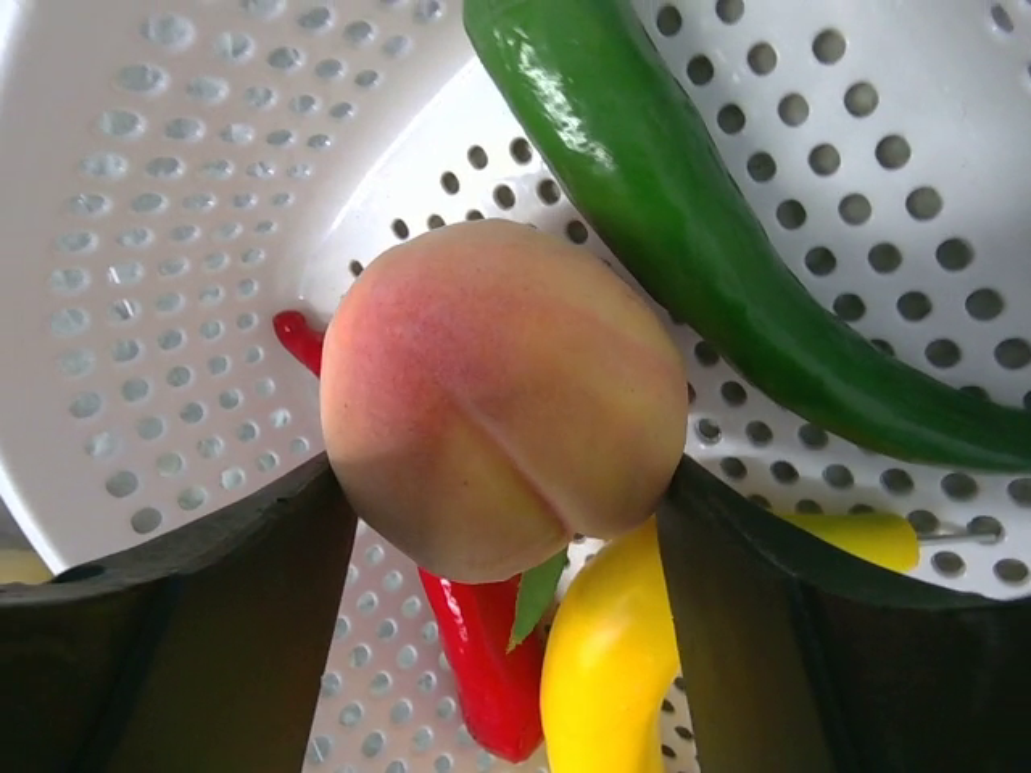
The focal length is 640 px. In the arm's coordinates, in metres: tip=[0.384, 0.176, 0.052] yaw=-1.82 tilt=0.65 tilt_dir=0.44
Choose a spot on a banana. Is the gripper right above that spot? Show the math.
Banana: pixel (612, 661)
Going straight down, the gripper lands at: (504, 461)
Offset right in the picture ≈ 0.029 m
Offset up in the picture ≈ -0.049 m
Picture right, in the arm's axes = (cos(yaw), sin(yaw)) = (cos(-1.82), sin(-1.82)) = (-0.247, -0.969)
Picture up, in the arm's axes = (-sin(yaw), cos(yaw)) = (0.969, -0.247)
Move = offset right * picture right + offset up * picture up = 0.029 * (-0.247, -0.969) + (-0.049) * (0.969, -0.247) = (-0.055, -0.016) m
New position = tip + move = (0.384, 0.176) + (-0.055, -0.016) = (0.329, 0.160) m
Distance to move = sqrt((-0.055)^2 + (-0.016)^2) = 0.057 m
Lined up (within 0.02 m)? 0.057 >= 0.02, so no
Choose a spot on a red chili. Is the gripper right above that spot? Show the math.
Red chili: pixel (485, 661)
Going straight down, the gripper lands at: (504, 461)
Offset right in the picture ≈ -0.011 m
Offset up in the picture ≈ -0.073 m
Picture right, in the arm's axes = (cos(yaw), sin(yaw)) = (cos(-1.82), sin(-1.82)) = (-0.247, -0.969)
Picture up, in the arm's axes = (-sin(yaw), cos(yaw)) = (0.969, -0.247)
Move = offset right * picture right + offset up * picture up = -0.011 * (-0.247, -0.969) + (-0.073) * (0.969, -0.247) = (-0.068, 0.029) m
New position = tip + move = (0.384, 0.176) + (-0.068, 0.029) = (0.316, 0.205) m
Distance to move = sqrt((-0.068)^2 + 0.029^2) = 0.074 m
Lined up (within 0.02 m)? 0.074 >= 0.02, so no
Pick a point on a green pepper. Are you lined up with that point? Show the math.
Green pepper: pixel (725, 211)
Going straight down, the gripper lands at: (504, 461)
Offset right in the picture ≈ 0.044 m
Offset up in the picture ≈ 0.059 m
Picture right, in the arm's axes = (cos(yaw), sin(yaw)) = (cos(-1.82), sin(-1.82)) = (-0.247, -0.969)
Picture up, in the arm's axes = (-sin(yaw), cos(yaw)) = (0.969, -0.247)
Move = offset right * picture right + offset up * picture up = 0.044 * (-0.247, -0.969) + 0.059 * (0.969, -0.247) = (0.046, -0.057) m
New position = tip + move = (0.384, 0.176) + (0.046, -0.057) = (0.430, 0.119) m
Distance to move = sqrt(0.046^2 + (-0.057)^2) = 0.073 m
Lined up (within 0.02 m)? 0.073 >= 0.02, so no
